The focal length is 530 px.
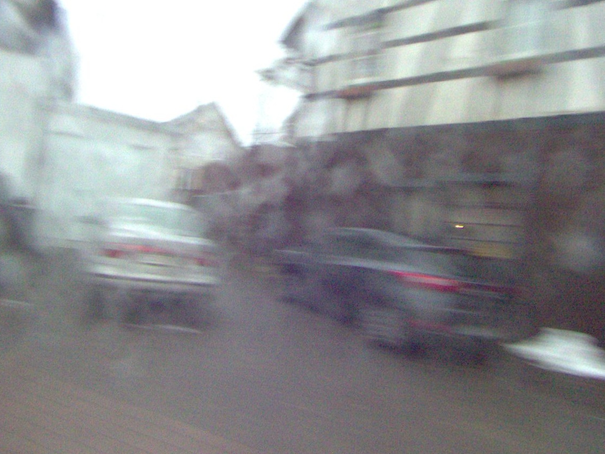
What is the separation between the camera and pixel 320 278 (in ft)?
26.3

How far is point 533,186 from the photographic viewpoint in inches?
331

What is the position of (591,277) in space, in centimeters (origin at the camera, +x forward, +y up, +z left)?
(768, -67, -394)

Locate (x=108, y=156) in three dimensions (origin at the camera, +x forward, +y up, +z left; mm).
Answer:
(11815, 1557, 4458)

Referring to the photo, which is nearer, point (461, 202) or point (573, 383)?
point (573, 383)

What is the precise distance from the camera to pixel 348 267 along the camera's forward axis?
7.66m

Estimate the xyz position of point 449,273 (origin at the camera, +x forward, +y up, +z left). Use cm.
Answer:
(654, -54, -174)

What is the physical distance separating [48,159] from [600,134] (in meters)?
10.4

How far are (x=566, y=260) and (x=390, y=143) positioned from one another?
3.73 meters

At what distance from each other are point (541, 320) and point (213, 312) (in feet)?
15.8

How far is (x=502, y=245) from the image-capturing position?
8.95 metres

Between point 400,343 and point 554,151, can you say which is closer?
point 400,343

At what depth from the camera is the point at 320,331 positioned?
24.3 feet

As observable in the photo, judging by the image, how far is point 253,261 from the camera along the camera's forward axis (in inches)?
510

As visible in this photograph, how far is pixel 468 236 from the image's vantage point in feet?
31.2

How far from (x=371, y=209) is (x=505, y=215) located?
2.43m

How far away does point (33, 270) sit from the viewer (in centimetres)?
878

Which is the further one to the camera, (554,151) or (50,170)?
(50,170)

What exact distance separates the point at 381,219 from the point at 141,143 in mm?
5790

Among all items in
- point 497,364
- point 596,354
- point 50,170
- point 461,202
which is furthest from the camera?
point 50,170

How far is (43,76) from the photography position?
1112 cm

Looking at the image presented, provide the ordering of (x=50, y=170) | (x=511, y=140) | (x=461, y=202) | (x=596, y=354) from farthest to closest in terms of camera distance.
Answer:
(x=50, y=170), (x=461, y=202), (x=511, y=140), (x=596, y=354)

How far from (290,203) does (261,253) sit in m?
1.71
